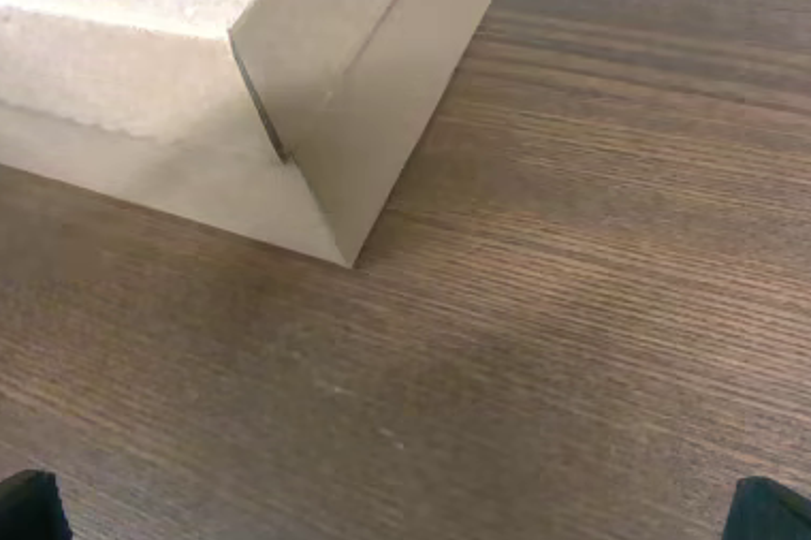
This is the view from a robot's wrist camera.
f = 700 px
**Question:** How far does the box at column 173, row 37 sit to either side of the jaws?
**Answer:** Left 5 centimetres.

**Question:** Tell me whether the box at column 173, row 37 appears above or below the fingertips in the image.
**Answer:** Above.

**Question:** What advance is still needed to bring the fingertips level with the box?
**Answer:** 9 centimetres.

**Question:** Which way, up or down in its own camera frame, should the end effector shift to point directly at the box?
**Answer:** Up.

